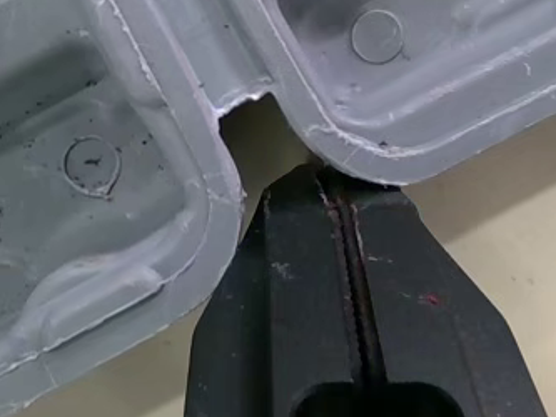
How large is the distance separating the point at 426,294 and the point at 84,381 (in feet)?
0.18

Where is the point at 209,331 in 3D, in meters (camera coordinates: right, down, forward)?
(-0.007, 0.012, 0.065)

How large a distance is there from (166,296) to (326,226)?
0.02 m

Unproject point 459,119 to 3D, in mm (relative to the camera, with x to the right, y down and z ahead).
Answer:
(23, -11, 82)

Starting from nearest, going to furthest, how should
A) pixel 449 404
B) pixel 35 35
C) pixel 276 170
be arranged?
pixel 449 404
pixel 35 35
pixel 276 170

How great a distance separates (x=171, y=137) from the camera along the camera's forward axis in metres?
0.08

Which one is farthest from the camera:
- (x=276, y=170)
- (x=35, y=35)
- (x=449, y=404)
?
(x=276, y=170)

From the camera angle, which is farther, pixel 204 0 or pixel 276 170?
pixel 276 170

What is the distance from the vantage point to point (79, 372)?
0.08 meters

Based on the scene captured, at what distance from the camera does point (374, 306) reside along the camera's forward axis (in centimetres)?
6.6

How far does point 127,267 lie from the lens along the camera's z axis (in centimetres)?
7.7

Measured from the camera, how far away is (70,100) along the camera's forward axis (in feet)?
0.28

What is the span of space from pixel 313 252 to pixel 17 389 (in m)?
0.04

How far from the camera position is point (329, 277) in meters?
0.07

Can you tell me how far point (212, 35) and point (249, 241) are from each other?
0.03 meters

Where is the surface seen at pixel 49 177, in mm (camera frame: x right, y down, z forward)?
(-31, -4, 88)

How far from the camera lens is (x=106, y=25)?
75 mm

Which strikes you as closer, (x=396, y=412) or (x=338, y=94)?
(x=396, y=412)

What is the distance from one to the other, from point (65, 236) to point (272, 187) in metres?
0.03

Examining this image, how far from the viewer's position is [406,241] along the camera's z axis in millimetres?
75

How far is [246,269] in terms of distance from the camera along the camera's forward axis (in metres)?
0.07

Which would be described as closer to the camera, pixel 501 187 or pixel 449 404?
pixel 449 404
